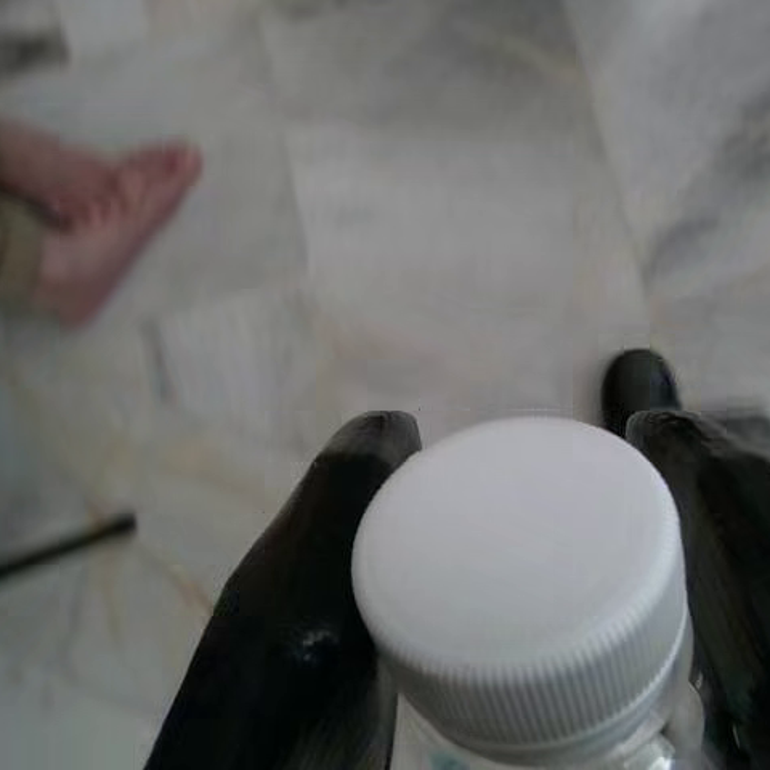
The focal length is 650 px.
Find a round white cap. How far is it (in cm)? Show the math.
Location: (517, 565)
Edges: (355, 593), (685, 593)
Size in pixels = 685 - 355 = 330 px
Physical size ≈ 3.1 cm
Depth = focal length * physical size / size in pixels = 650 * 3.1 / 330 = 6.1 cm
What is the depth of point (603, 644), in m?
0.055
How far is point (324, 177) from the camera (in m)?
0.688
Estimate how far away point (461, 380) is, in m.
0.642
